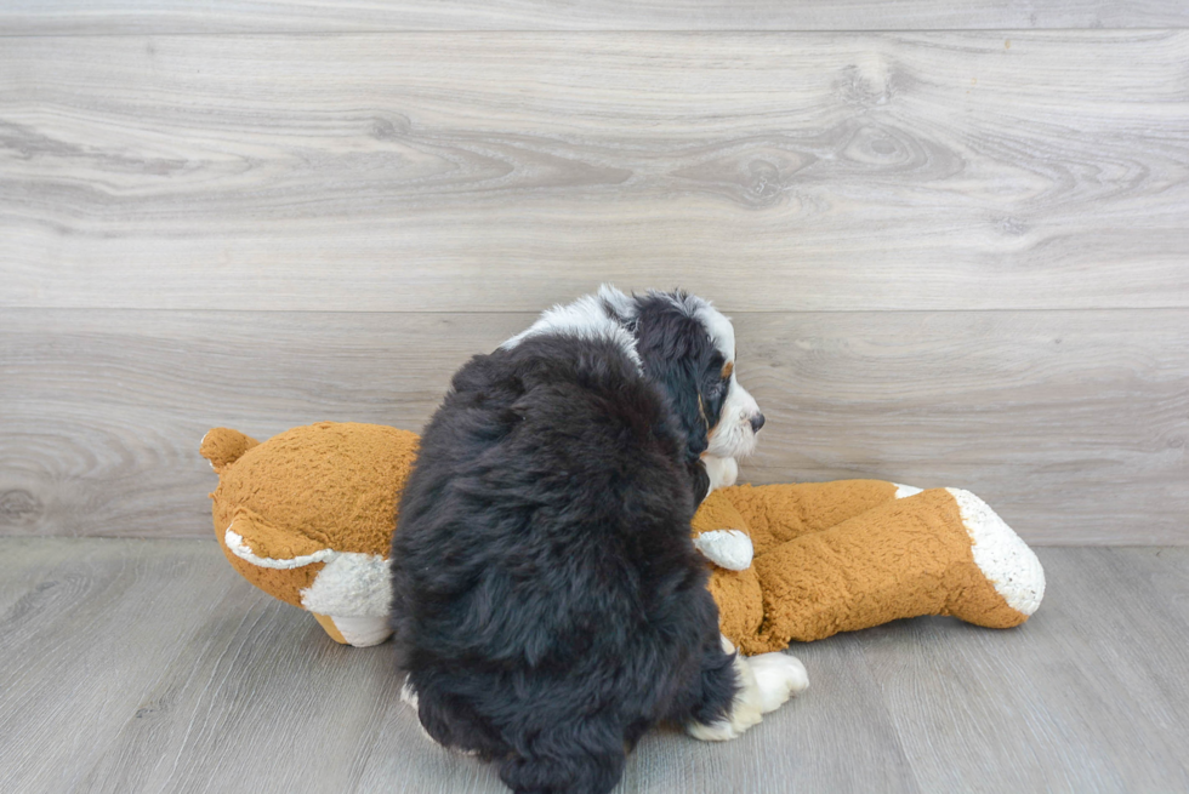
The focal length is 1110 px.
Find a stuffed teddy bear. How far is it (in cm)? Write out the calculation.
Pixel: (747, 537)
Edge pixels: (214, 507), (1039, 573)
Size in pixels = √((1039 − 214)² + (573 − 507)²) = 828 px
Actual size ≈ 70.0 cm
Depth = focal length × actual size ÷ size in pixels = 1110 × 70.0 ÷ 828 = 93.8 cm
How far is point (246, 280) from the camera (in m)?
1.072
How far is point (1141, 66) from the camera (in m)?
0.997
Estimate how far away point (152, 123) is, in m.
1.044
